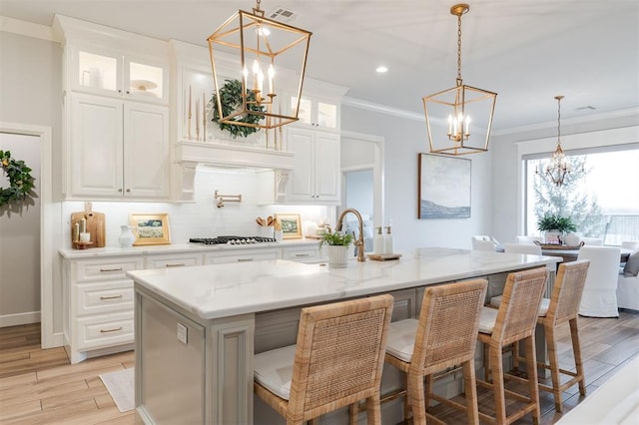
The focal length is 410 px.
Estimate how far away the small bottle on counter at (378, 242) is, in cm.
295.9
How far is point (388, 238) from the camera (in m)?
2.947
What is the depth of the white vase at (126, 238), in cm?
394.5
